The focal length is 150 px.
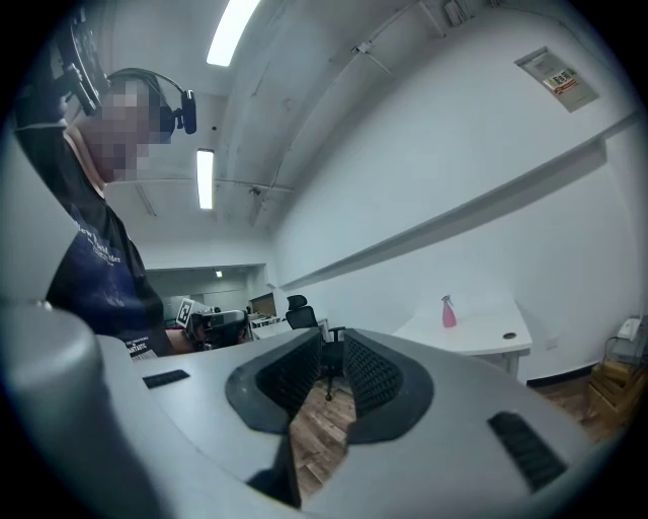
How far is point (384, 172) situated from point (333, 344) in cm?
195.8

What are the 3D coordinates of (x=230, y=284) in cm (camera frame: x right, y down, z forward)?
(-337.6, 100.4, 472.5)

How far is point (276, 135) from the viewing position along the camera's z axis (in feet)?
5.79

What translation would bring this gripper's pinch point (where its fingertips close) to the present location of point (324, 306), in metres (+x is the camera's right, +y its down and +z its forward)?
(-0.046, 0.745, 2.201)

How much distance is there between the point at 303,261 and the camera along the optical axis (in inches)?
95.88

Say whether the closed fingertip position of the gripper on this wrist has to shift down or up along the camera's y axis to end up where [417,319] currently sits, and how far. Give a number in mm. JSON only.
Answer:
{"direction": "down", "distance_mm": 480}

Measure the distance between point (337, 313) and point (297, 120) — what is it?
2.70m

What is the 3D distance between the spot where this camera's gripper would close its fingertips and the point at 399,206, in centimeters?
127.3

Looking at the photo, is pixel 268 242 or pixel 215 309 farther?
pixel 268 242

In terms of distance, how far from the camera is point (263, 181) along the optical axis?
8.476ft

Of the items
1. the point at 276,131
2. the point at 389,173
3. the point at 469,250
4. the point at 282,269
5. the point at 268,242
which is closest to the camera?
the point at 469,250

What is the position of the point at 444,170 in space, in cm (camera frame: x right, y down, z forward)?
(81.2, -58.7, 82.8)

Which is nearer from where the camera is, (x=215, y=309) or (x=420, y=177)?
(x=215, y=309)

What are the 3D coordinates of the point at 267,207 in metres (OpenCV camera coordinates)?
(-1.268, -1.013, 3.026)

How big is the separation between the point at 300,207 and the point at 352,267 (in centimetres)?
137.5

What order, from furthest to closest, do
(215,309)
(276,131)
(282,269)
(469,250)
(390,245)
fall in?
1. (282,269)
2. (276,131)
3. (390,245)
4. (469,250)
5. (215,309)

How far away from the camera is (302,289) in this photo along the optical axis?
286.2 cm

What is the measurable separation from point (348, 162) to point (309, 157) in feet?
2.86

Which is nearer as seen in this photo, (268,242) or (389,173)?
(389,173)

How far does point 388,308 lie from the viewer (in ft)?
4.70

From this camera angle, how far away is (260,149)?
6.276 feet

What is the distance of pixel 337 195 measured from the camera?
172.4 centimetres

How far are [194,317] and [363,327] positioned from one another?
175.9cm

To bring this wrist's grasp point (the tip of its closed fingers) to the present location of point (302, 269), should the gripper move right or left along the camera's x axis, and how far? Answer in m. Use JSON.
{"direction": "left", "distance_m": 0.412}

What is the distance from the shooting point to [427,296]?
44.09 inches

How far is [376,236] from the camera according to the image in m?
1.34

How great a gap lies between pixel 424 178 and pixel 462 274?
755 millimetres
